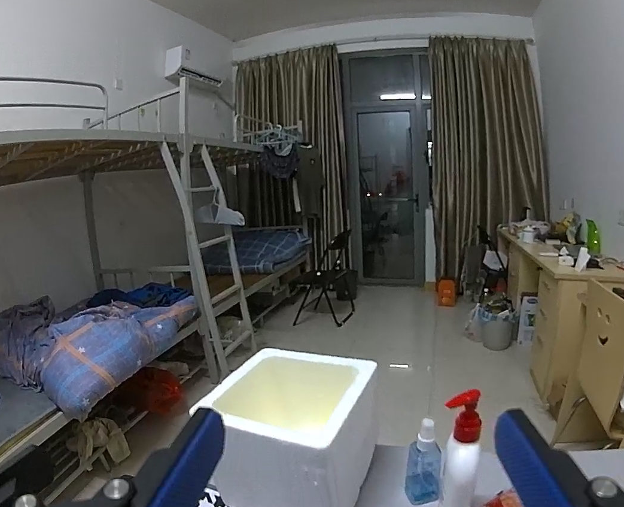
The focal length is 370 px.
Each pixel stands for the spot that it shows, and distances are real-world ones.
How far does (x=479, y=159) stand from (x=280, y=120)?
84.47 inches

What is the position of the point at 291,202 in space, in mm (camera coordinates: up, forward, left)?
(560, 4019, 228)

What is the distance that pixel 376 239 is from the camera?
4.01 meters

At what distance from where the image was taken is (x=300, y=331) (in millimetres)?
2910

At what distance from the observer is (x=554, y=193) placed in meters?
2.90

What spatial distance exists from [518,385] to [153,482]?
87.97 inches

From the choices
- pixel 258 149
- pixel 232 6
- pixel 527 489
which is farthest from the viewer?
pixel 232 6

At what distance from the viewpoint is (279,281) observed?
3.50 metres

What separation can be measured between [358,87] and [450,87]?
1009 mm

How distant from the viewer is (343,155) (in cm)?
380.3

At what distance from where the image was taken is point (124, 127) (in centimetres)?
255.8

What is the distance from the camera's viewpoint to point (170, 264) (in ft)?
10.37

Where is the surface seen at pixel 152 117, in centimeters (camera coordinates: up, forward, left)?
(123.4, 287.3, 141.3)

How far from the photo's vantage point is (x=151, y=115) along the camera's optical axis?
2.86m

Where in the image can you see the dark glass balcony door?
(388, 197)

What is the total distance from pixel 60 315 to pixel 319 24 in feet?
12.49

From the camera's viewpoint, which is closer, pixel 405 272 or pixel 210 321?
pixel 210 321

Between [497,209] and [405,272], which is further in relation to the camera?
[405,272]
